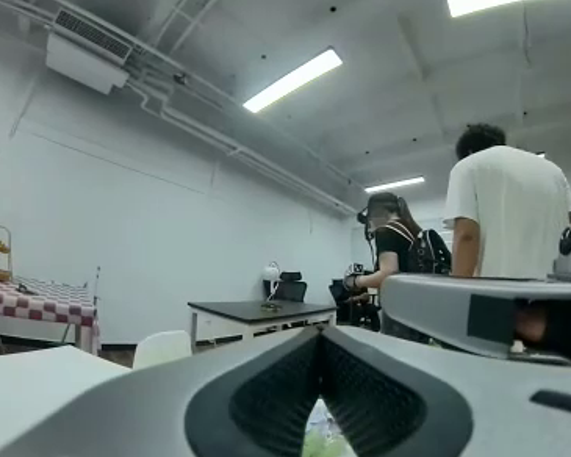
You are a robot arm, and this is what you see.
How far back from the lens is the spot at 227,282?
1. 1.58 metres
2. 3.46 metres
2
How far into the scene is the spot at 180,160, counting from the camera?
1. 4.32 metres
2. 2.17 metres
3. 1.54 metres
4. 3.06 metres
4
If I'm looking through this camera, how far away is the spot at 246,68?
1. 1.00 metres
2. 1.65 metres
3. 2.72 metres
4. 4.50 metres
3
